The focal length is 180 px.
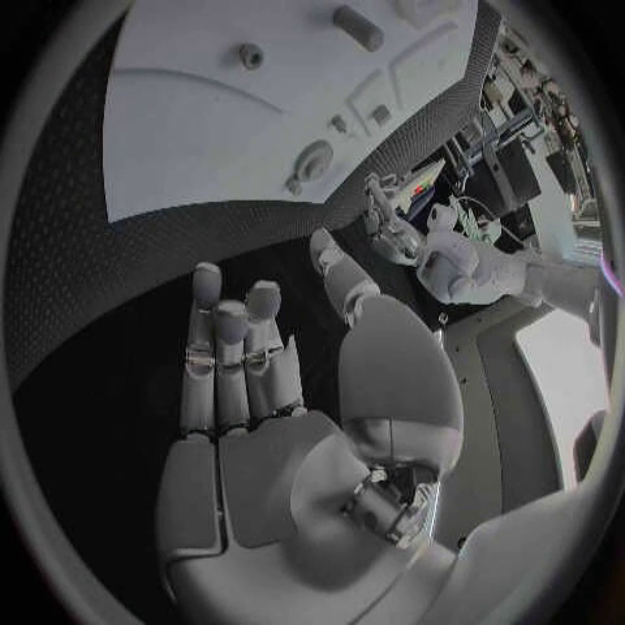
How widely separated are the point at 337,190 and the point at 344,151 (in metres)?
0.134

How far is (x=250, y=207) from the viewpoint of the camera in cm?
23.4

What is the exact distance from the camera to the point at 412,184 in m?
1.076

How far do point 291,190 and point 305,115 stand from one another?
9.7cm

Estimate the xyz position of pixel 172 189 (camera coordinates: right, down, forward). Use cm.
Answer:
(-12.5, -9.0, 11.7)

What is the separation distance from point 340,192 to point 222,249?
29.2cm

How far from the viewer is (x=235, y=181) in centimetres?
16.8

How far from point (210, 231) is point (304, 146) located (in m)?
0.155

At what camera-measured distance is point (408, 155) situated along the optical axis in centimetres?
38.4

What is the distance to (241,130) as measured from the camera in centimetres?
11.8

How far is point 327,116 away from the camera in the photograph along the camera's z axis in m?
0.155

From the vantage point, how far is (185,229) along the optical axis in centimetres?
17.5

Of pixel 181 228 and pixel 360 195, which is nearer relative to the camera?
pixel 181 228

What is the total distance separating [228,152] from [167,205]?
73 mm

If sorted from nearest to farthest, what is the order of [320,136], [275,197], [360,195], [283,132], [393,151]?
[283,132] → [320,136] → [275,197] → [393,151] → [360,195]

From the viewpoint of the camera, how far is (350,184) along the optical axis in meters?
0.377

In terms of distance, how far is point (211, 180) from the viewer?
0.144 meters

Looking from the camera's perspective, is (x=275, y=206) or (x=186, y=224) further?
(x=275, y=206)

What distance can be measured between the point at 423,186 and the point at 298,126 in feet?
5.648

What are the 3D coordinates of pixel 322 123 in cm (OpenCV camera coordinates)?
(1.7, -17.9, 16.1)

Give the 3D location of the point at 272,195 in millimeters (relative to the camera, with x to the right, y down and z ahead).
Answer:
(-53, -140, 240)

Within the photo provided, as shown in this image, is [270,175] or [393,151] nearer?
[270,175]

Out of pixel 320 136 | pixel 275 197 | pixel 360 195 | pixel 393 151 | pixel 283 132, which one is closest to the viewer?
pixel 283 132
